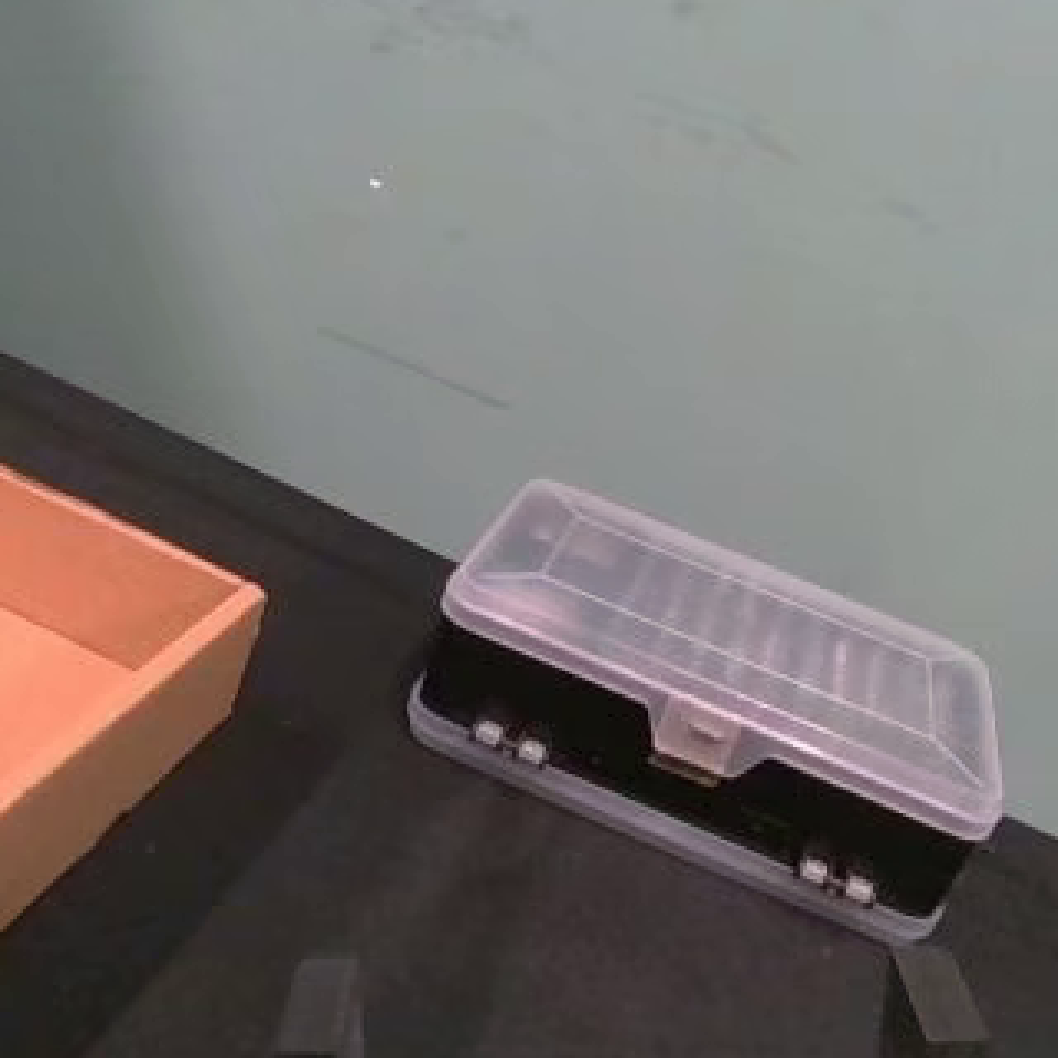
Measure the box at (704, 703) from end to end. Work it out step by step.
True span ≈ 15.0 cm
Edge pixels: (445, 597), (993, 822)
Span in pixels = √((993 − 445)² + (822 − 597)²) = 592 px
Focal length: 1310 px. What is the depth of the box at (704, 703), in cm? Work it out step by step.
Distance from the camera = focal length × true span ÷ span in pixels = 1310 × 15.0 ÷ 592 = 33.2 cm
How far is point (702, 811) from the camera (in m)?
0.35
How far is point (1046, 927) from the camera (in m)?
0.38
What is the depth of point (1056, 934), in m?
0.38
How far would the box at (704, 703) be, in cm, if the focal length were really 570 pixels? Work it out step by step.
Distance from the camera = focal length × true span ÷ span in pixels = 570 × 15.0 ÷ 592 = 14.4 cm
